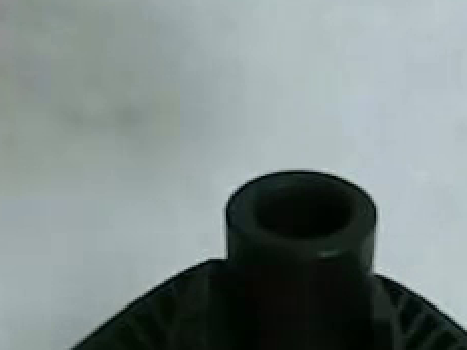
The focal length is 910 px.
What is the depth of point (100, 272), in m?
0.18
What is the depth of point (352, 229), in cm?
12.2
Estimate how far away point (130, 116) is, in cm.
17.5
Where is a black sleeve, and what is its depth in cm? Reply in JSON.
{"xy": [300, 259], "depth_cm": 11.6}
